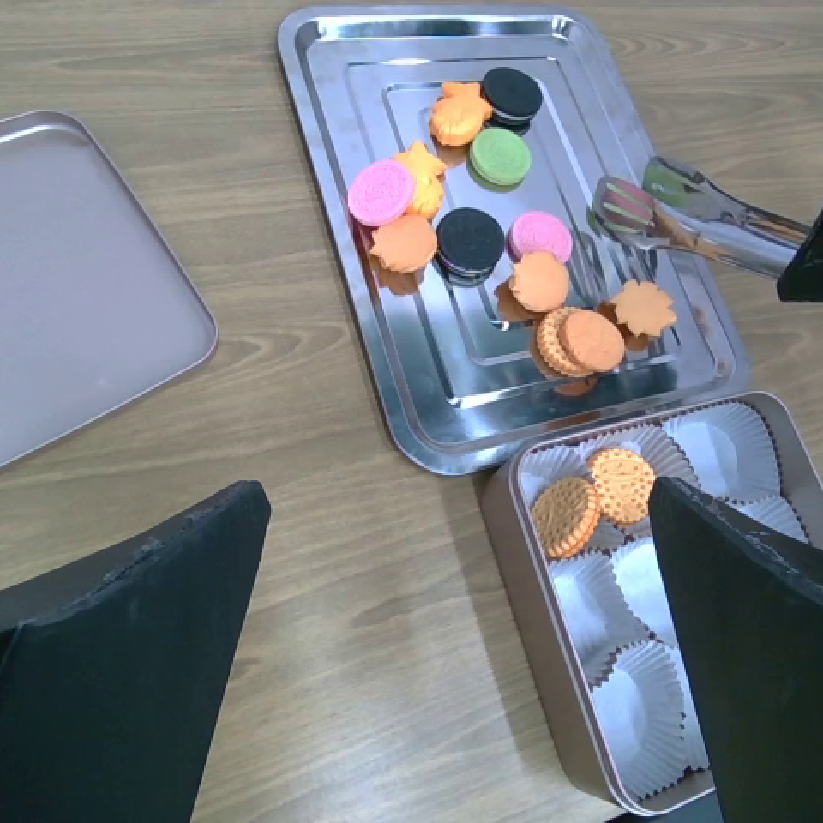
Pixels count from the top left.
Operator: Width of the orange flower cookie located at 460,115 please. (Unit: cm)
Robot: About 4.1 cm.
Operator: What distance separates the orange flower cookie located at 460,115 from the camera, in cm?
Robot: About 46.2 cm.
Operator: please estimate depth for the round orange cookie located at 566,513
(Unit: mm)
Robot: About 365 mm.
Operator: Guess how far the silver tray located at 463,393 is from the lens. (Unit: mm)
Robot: About 411 mm.
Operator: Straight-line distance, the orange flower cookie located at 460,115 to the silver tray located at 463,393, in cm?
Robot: About 20.1 cm.
